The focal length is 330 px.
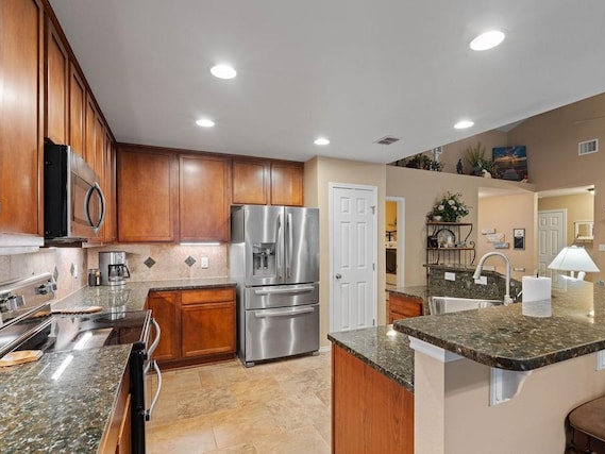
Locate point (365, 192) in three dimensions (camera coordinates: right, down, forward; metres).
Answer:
(0.81, -0.44, 4.27)

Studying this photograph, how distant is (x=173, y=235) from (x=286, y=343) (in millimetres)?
1745

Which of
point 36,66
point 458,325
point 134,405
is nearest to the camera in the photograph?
point 458,325

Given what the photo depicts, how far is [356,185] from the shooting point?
4204 mm

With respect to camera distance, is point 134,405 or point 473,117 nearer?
point 134,405

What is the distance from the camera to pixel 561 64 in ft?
6.05

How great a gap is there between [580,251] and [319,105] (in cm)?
369

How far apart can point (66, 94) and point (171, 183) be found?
2057mm

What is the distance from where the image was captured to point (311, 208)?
3.86 m

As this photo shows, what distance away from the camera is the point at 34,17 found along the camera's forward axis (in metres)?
1.26

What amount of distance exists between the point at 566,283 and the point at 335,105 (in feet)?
6.44

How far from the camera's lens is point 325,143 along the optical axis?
135 inches

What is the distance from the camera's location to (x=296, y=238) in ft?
12.4

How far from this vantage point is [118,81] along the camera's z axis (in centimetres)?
210

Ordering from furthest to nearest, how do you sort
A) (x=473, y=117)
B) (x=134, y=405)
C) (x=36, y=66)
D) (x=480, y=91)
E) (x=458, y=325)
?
(x=473, y=117) > (x=480, y=91) > (x=134, y=405) > (x=36, y=66) > (x=458, y=325)

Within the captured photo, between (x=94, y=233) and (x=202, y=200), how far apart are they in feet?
6.99

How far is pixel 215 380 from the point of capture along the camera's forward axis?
10.6 ft

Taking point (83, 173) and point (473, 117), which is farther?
point (473, 117)

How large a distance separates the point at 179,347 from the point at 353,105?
2884 mm

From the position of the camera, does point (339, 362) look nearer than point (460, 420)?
No

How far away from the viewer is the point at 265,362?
144 inches

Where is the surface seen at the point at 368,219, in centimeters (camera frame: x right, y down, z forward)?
(85, -10, 429)

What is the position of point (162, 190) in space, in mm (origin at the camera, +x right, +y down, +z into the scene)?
(-1544, -398, 3662)
